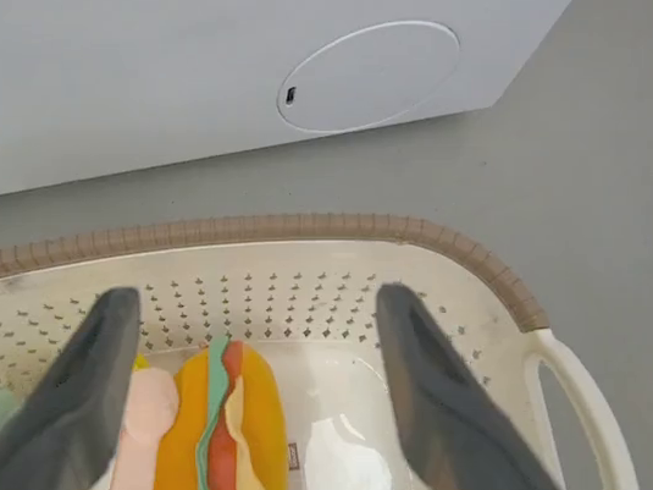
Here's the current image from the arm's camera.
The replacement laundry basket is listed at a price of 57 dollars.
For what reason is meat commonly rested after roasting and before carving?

Meat is commonly rested so that it retains more of its juices when it is carved.

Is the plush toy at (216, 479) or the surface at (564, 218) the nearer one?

The plush toy at (216, 479).

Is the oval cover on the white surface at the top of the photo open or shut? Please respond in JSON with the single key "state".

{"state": "shut"}

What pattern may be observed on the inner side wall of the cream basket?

The inner side wall bears rows of small perforations.

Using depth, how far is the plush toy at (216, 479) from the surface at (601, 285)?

31.5 cm.

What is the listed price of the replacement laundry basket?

The listed price of the replacement laundry basket is 57 dollars.

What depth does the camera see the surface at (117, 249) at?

26.3 cm.

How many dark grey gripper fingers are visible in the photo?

Two dark grey gripper fingers are visible.

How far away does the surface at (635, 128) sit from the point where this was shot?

50.6 cm.

